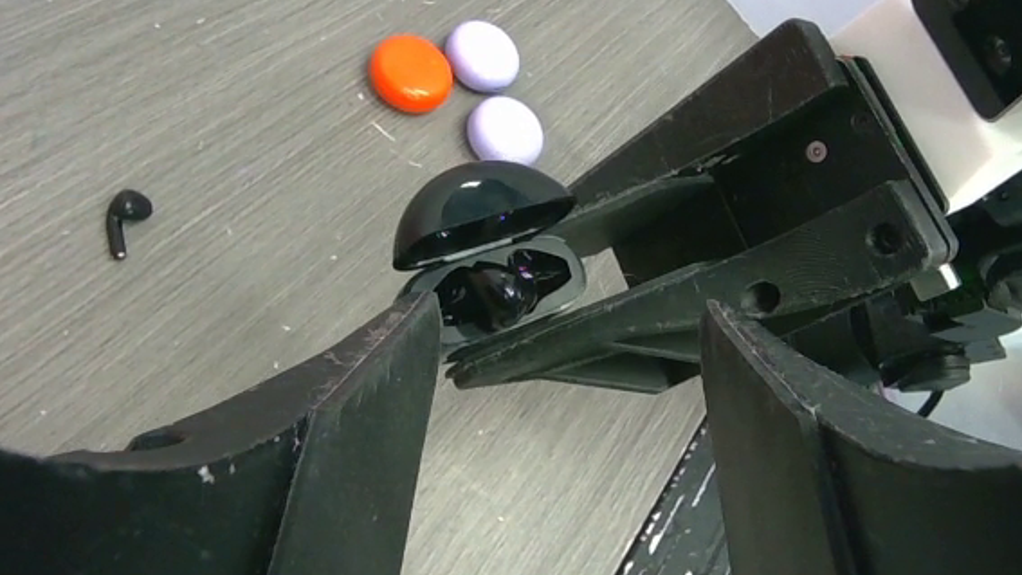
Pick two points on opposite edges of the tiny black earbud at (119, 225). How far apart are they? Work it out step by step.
Physical size ≈ 2.6 cm
Endpoints: (108, 244), (139, 193)
Size in pixels = sqrt((139 - 108)^2 + (244 - 193)^2) = 60 px
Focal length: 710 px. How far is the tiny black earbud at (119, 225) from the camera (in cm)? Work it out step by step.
Depth = focal length * physical size / size in pixels = 710 * 2.6 / 60 = 30.8 cm
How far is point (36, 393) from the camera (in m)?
0.280
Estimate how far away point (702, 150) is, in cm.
18.7
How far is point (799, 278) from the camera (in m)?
0.174
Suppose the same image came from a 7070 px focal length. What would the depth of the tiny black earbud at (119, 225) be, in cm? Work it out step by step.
Depth = focal length * physical size / size in pixels = 7070 * 2.6 / 60 = 306.4 cm
